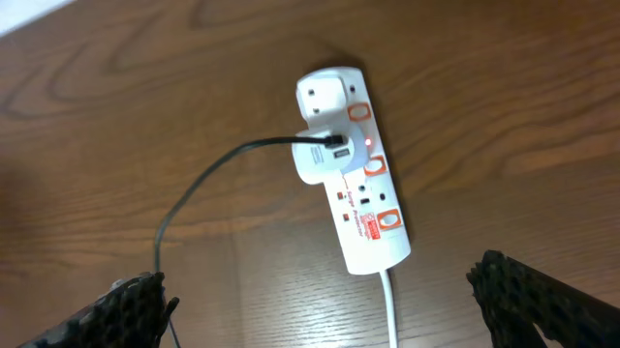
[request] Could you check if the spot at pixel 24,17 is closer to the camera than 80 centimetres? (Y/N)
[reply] Y
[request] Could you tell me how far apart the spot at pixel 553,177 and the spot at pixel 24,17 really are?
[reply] ~67.6 centimetres
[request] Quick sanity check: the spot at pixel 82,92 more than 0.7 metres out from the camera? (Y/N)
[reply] N
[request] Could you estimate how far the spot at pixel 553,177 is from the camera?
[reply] Somewhere near 29.2 centimetres.
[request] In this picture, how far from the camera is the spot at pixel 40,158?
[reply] Depth: 44.3 centimetres.
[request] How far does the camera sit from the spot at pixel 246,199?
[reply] Maybe 36.7 centimetres.
